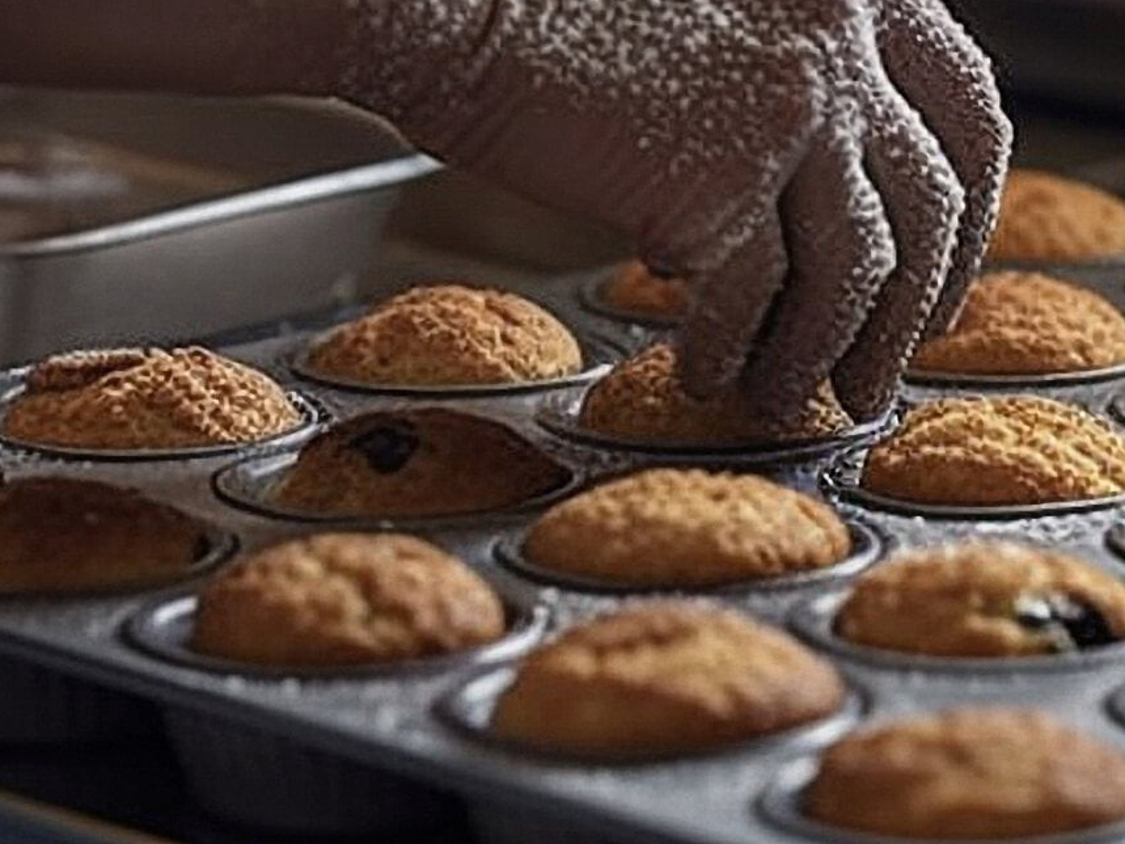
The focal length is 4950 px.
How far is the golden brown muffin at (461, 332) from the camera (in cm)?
223.8
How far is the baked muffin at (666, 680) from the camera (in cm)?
168.7
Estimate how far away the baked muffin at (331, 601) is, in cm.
178.4
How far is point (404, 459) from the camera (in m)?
2.00
